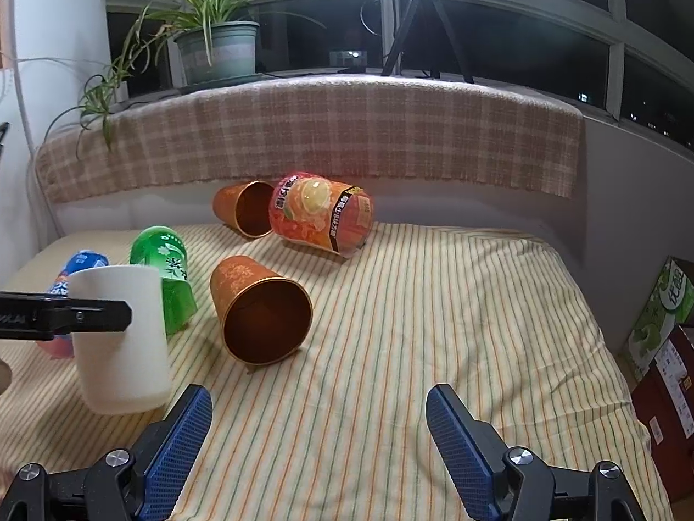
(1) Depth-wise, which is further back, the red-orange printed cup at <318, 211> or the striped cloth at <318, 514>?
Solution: the red-orange printed cup
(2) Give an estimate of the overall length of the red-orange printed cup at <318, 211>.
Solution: approx. 114 mm
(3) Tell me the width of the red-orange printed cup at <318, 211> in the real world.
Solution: approx. 73 mm
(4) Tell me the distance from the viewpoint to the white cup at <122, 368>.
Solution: approx. 181 mm
